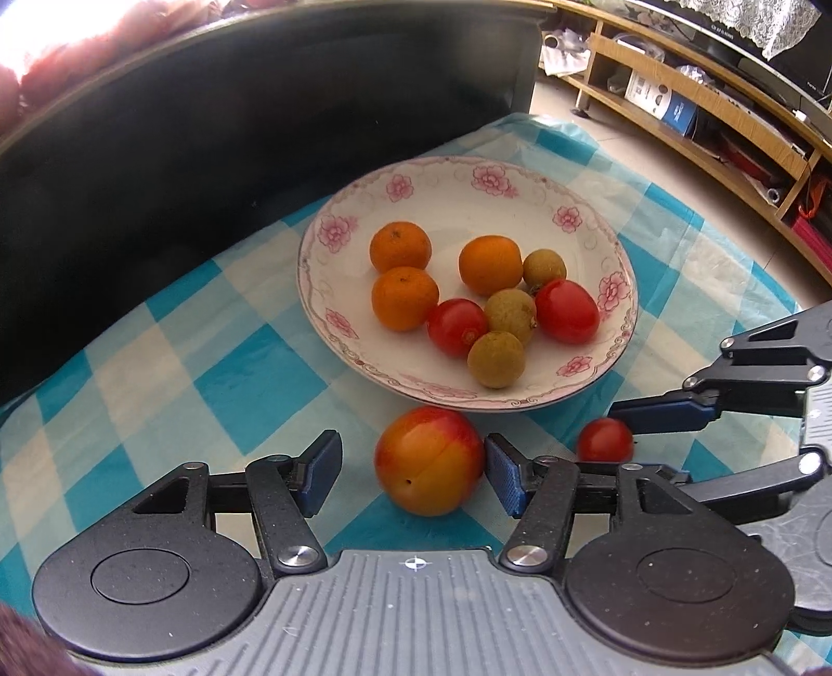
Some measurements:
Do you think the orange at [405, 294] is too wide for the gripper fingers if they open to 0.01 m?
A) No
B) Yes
B
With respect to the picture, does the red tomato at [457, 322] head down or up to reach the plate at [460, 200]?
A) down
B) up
B
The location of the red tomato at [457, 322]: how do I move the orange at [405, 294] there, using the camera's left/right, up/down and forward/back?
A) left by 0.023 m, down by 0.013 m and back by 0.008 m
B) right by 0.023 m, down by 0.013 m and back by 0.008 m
B
